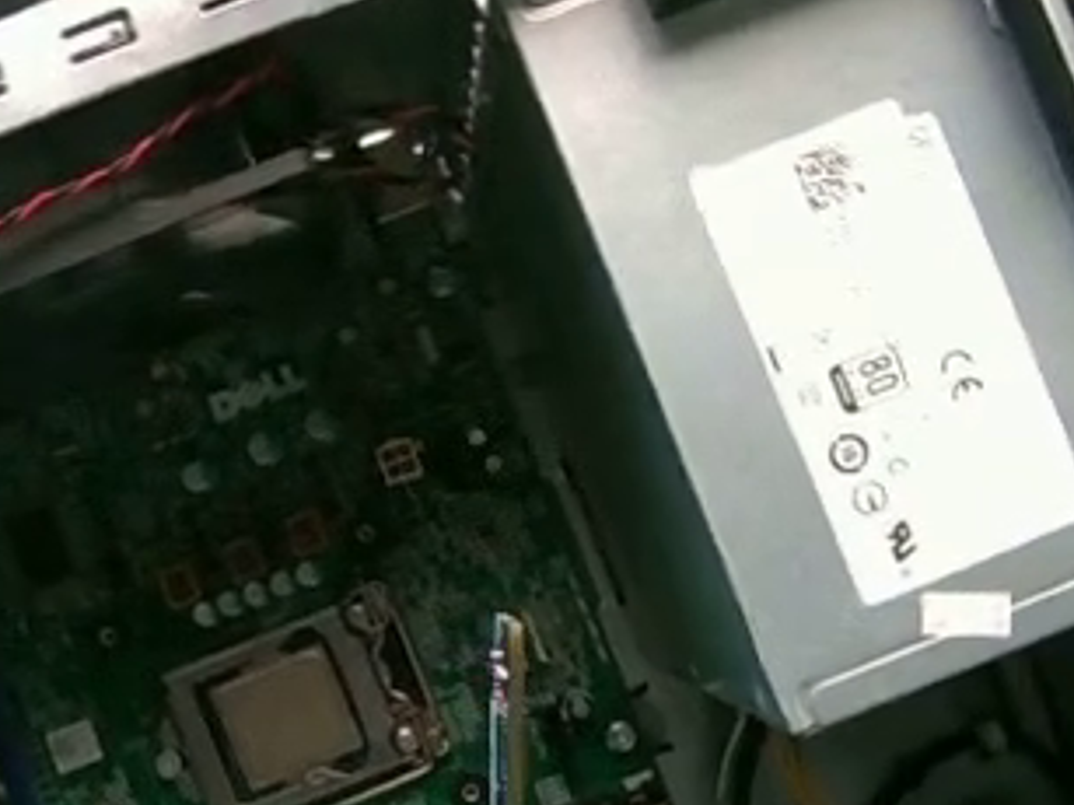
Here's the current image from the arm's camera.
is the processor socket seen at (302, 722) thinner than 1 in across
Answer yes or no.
No
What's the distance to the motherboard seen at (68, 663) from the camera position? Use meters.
About 0.374 m
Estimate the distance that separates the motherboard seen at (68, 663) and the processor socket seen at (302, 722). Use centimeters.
About 6.6 cm
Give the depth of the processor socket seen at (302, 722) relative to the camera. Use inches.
About 14.5 in
